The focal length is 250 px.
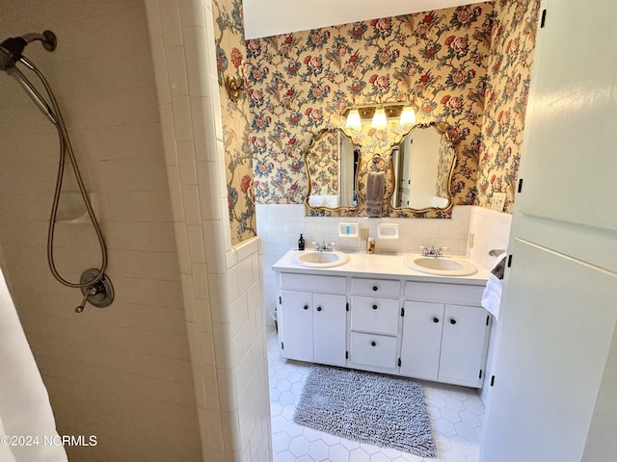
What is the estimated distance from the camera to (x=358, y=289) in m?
1.83

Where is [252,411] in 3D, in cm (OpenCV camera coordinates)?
(-22, 69, 96)

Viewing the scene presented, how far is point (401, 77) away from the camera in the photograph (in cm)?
195

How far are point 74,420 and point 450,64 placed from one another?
311cm

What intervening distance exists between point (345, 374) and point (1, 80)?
7.93 ft

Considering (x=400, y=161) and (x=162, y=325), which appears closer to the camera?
(x=162, y=325)

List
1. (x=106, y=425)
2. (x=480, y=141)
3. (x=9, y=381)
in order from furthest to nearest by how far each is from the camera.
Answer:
(x=480, y=141) → (x=106, y=425) → (x=9, y=381)

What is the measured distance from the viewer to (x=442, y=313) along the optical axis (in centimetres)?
172

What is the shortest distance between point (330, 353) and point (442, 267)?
1141 mm

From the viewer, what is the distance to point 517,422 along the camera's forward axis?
87 cm

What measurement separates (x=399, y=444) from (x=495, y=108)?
2.24 meters

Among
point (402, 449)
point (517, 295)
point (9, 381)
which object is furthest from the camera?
point (402, 449)

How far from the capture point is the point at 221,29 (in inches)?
28.7

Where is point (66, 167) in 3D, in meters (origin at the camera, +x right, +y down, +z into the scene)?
(-0.85, -0.22, 0.87)

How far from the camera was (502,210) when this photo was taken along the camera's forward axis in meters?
1.59

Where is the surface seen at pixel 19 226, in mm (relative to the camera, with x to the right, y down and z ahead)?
(-1142, -17, 987)

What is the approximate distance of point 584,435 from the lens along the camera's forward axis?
61 cm

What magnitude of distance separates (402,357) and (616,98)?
1.80m

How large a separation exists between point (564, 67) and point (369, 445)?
1.91 meters

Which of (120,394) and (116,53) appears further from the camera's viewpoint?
(120,394)

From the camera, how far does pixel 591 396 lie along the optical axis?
595 mm

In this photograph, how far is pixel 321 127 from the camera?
218 cm

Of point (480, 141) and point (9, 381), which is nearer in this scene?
point (9, 381)
